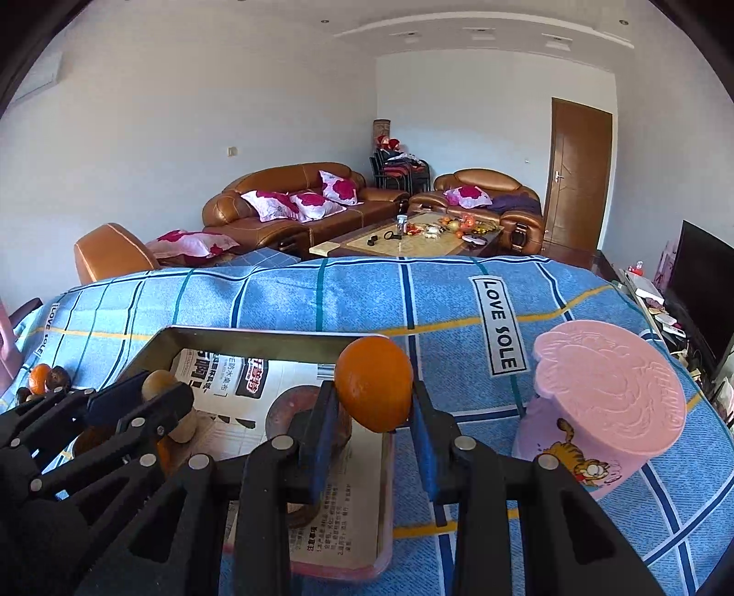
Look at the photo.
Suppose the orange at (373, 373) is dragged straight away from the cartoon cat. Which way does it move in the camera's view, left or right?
left
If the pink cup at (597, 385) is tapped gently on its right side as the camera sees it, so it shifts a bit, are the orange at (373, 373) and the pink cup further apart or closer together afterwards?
closer together
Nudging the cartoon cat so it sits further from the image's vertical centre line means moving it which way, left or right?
right
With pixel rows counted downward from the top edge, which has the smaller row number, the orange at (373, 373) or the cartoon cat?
the orange
